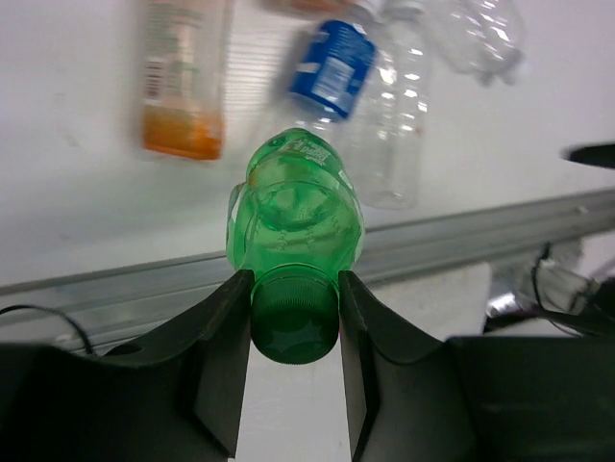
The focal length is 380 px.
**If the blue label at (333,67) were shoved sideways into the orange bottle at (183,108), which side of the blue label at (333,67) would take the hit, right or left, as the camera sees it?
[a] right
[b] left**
[b]

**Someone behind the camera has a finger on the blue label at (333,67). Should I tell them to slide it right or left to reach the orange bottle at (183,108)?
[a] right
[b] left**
[b]

